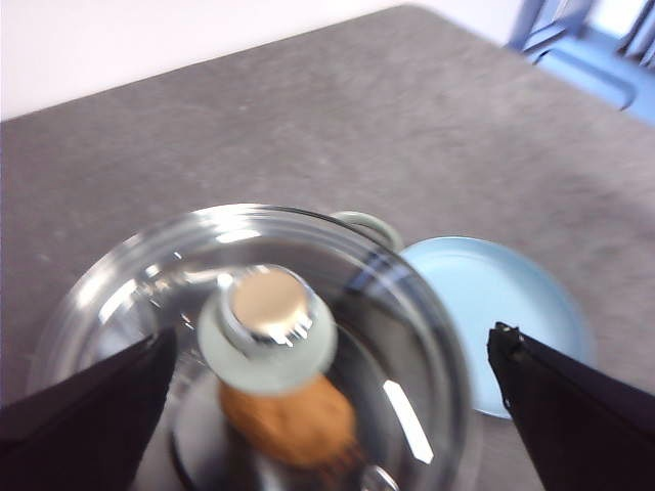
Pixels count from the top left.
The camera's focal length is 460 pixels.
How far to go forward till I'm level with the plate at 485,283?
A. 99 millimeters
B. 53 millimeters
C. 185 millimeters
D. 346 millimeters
D.

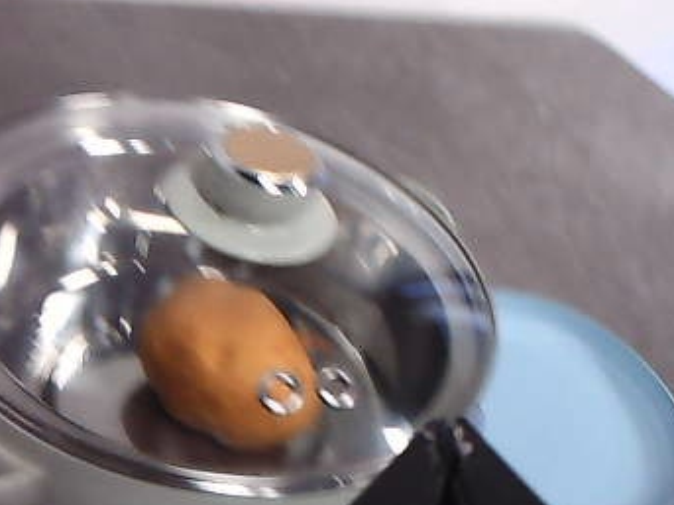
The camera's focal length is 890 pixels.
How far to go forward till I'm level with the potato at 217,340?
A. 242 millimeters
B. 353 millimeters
A.

